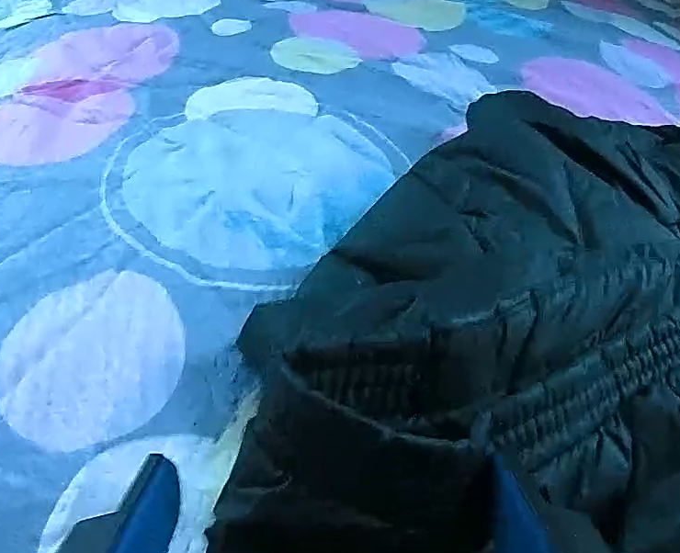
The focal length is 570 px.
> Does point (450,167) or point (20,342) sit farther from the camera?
point (450,167)
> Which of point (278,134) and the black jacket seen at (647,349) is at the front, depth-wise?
the black jacket seen at (647,349)
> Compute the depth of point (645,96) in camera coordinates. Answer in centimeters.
44.1 centimeters
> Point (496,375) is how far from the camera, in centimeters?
15.6 centimeters
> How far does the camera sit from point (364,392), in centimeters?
14.2 centimeters
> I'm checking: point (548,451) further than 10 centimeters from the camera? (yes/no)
yes
